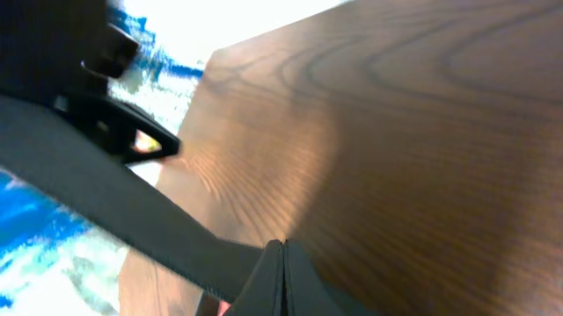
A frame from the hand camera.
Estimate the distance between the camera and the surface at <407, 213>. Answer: approx. 22.1 cm
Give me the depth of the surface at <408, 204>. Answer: approx. 22.3 cm
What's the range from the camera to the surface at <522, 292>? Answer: approx. 15.4 cm
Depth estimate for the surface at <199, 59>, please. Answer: approx. 90.2 cm
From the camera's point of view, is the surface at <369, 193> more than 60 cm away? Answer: no
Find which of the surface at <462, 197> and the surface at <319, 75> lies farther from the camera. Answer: the surface at <319, 75>
